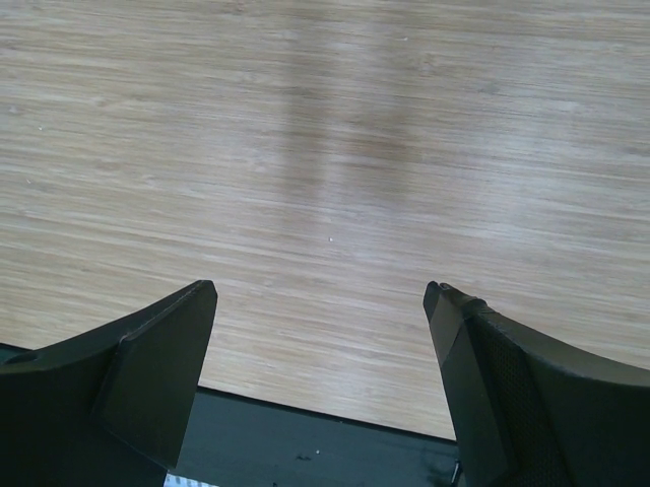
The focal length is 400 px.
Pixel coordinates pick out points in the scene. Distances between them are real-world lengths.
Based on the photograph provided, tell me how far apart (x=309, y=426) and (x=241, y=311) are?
111mm

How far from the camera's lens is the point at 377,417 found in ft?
0.99

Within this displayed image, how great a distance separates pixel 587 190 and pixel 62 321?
38.9cm

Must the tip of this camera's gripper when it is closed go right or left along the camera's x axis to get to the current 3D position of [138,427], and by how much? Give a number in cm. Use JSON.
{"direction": "left", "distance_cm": 4.1}

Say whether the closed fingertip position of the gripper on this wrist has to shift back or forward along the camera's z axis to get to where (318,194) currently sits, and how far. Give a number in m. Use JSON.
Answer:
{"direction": "forward", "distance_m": 0.095}

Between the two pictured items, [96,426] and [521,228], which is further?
[521,228]

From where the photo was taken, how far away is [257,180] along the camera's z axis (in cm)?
24.8

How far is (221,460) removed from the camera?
0.35 metres

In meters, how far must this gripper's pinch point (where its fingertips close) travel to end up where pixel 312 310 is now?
0.13

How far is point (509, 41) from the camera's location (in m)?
0.20

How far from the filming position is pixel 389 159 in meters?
0.23

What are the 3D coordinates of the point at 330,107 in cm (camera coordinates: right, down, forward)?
(0.2, -7.7, 22.4)

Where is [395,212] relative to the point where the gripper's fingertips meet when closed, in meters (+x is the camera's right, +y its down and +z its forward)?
(0.044, -0.036, 0.090)

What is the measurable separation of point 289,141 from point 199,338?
14.0 centimetres

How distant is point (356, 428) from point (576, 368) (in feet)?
0.88

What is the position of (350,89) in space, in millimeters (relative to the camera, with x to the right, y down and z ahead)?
(13, -84, 218)

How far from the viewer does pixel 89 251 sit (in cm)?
29.3

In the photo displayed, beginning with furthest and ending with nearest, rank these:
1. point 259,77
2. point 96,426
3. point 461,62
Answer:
point 259,77 → point 461,62 → point 96,426

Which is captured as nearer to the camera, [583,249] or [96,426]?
[96,426]

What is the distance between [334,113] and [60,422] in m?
0.20

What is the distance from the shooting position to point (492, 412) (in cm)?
9.4

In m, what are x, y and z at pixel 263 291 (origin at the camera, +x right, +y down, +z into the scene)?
(-0.044, 0.034, 0.278)

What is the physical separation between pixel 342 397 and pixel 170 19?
274 millimetres

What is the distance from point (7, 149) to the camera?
27.4cm

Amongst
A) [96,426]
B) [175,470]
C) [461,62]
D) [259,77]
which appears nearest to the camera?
[96,426]

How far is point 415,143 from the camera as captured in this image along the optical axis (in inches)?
8.77
